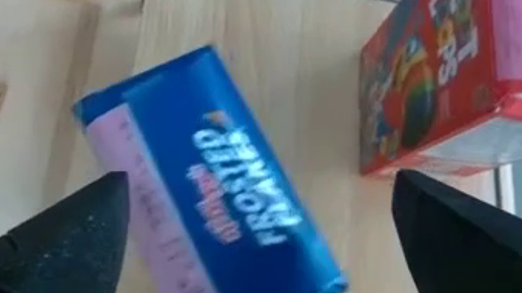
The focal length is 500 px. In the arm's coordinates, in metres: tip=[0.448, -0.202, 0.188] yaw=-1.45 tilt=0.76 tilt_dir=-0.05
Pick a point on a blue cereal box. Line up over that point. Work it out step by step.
Blue cereal box: at (207, 208)
Where the gripper would land: (269, 204)
Error right in the picture: about -0.014 m
Error up in the picture: about -0.001 m
Picture right, in the arm's axes = (cos(yaw), sin(yaw)) = (cos(-1.45), sin(-1.45)) = (0.121, -0.993)
Picture up, in the arm's axes = (-sin(yaw), cos(yaw)) = (0.993, 0.121)
Move = error right * picture right + error up * picture up = -0.014 * (0.121, -0.993) + (-0.001) * (0.993, 0.121) = (-0.003, 0.014) m
Goal = tip + move = (0.448, -0.202) + (-0.003, 0.014) = (0.445, -0.188) m
Length of the move = sqrt((-0.003)^2 + 0.014^2) = 0.014 m
Lined up to begin with (within 0.02 m)? 0.014 < 0.02, so yes
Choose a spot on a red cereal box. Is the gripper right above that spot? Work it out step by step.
Red cereal box: at (499, 39)
Where the gripper would land: (269, 204)
Error right in the picture: about 0.072 m
Error up in the picture: about 0.051 m
Picture right, in the arm's axes = (cos(yaw), sin(yaw)) = (cos(-1.45), sin(-1.45)) = (0.121, -0.993)
Picture up, in the arm's axes = (-sin(yaw), cos(yaw)) = (0.993, 0.121)
Move = error right * picture right + error up * picture up = 0.072 * (0.121, -0.993) + 0.051 * (0.993, 0.121) = (0.059, -0.065) m
Goal = tip + move = (0.448, -0.202) + (0.059, -0.065) = (0.507, -0.267) m
Length of the move = sqrt(0.059^2 + (-0.065)^2) = 0.088 m
Lined up (within 0.02 m)? 0.088 >= 0.02, so no
